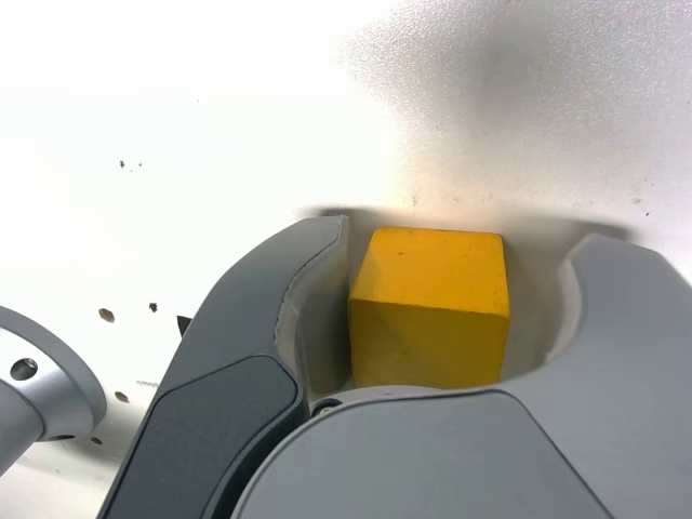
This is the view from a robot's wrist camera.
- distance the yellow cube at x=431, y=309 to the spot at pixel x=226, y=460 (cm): 6.2
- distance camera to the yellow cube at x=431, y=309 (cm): 10.5
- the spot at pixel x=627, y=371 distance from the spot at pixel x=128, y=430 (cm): 28.6
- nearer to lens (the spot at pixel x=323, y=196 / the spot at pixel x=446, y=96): spot at pixel x=446, y=96
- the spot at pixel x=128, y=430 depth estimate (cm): 26.5
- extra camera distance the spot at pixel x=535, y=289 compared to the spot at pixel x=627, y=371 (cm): 7.7
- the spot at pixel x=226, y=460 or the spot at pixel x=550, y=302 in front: spot at pixel x=226, y=460
